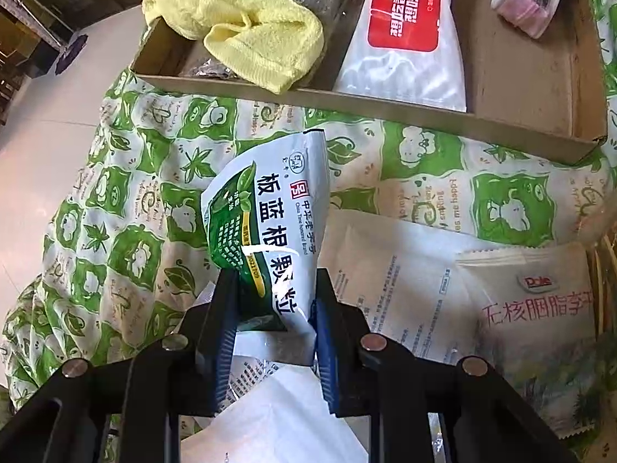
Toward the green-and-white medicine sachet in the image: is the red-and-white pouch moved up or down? Down
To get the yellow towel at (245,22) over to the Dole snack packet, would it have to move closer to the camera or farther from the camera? Closer
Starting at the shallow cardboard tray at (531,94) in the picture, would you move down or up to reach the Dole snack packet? Down
